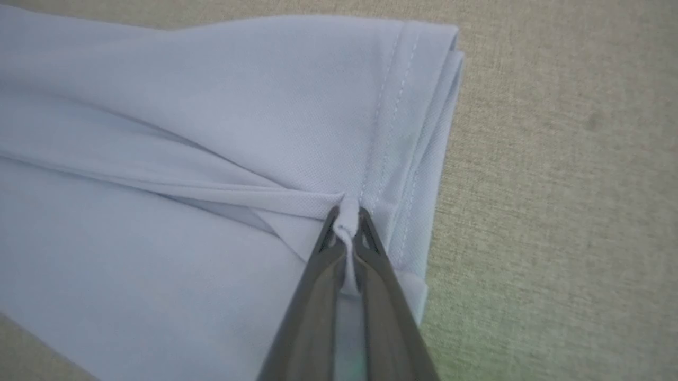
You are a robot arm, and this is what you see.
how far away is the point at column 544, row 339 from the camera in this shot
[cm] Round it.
9cm
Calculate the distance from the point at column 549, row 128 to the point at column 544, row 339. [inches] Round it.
3in
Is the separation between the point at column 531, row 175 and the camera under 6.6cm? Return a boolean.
False
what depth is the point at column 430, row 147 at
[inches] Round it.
4in
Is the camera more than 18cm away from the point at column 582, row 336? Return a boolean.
False
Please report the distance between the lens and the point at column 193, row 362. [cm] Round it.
10cm
